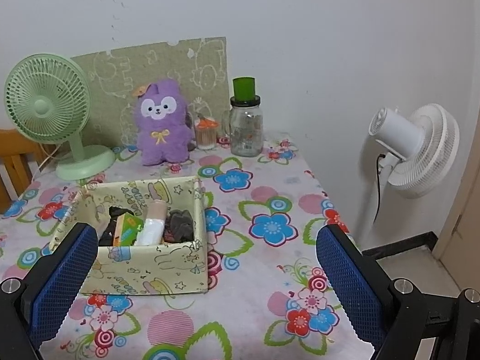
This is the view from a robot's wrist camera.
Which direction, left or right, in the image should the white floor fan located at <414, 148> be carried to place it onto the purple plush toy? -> left
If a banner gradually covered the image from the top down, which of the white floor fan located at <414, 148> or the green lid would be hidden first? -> the green lid
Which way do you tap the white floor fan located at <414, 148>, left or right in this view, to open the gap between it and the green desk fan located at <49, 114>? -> right
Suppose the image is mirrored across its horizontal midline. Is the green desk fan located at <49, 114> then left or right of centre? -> left
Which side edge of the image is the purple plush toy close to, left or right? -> left
